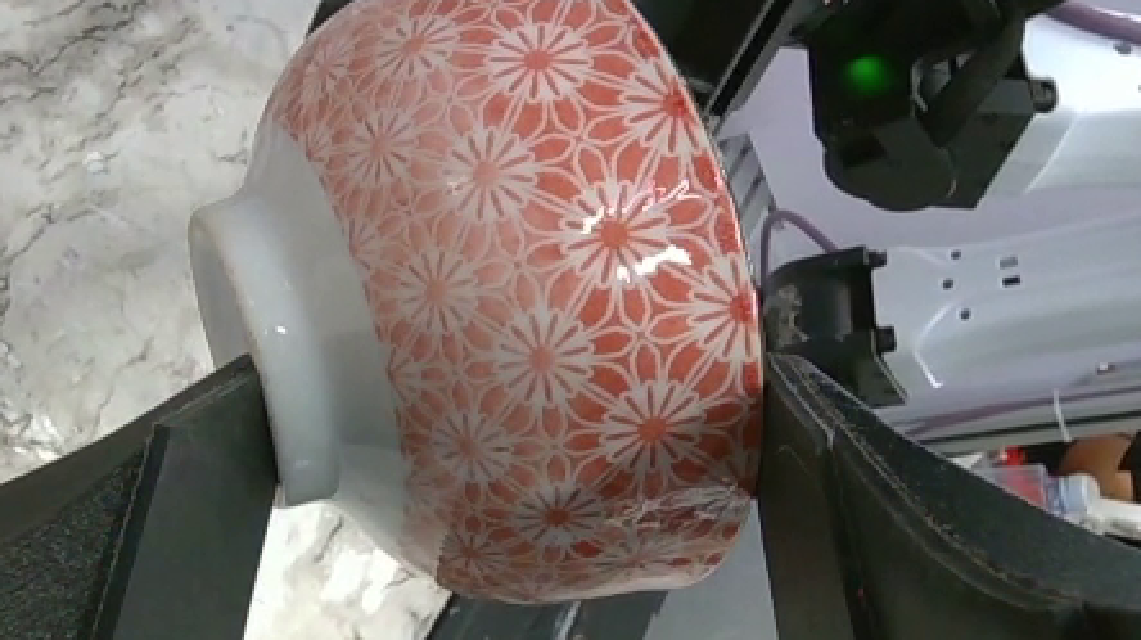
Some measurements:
How wide should I open the fingers to get around the small red flower-patterned bowl located at column 471, row 263 (cm)? Just the number.
6.6

I want to know how far the small red flower-patterned bowl located at column 471, row 263 is from the camera. Give it in cm. Just the number.
12.5

The small red flower-patterned bowl located at column 471, row 263: how long (cm)? Just the number.
9.4

